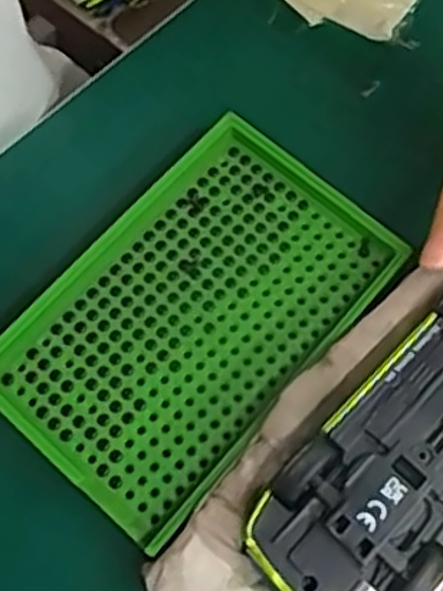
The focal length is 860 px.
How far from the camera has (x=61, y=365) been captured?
0.32 meters

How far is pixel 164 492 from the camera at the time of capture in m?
0.30

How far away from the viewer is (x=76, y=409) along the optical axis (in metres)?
0.31

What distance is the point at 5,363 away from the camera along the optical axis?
0.31 meters

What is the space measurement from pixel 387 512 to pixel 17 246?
0.19m

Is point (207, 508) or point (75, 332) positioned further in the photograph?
point (75, 332)

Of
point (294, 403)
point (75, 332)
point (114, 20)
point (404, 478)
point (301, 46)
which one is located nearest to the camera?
point (404, 478)

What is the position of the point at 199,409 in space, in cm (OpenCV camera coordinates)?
(-0.7, 3.9, 30.7)

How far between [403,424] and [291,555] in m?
0.05

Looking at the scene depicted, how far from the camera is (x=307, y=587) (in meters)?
0.25

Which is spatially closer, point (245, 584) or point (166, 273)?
point (245, 584)

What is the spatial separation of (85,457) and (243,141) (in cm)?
13.1

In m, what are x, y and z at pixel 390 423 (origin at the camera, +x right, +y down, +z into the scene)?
(0.051, 0.038, 0.261)

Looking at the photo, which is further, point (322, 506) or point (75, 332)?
point (75, 332)

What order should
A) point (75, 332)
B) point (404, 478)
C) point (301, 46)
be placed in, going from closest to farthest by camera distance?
point (404, 478) < point (75, 332) < point (301, 46)

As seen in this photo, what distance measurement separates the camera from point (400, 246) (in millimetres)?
311

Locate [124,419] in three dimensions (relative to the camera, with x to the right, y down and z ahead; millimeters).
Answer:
(-33, 42, 307)

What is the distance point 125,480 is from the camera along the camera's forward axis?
301 mm

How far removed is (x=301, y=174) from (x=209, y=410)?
3.70 inches

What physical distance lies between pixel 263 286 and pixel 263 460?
6.8 cm

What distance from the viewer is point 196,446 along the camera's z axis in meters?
0.30

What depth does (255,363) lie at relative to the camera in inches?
12.24

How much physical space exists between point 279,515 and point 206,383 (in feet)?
0.21
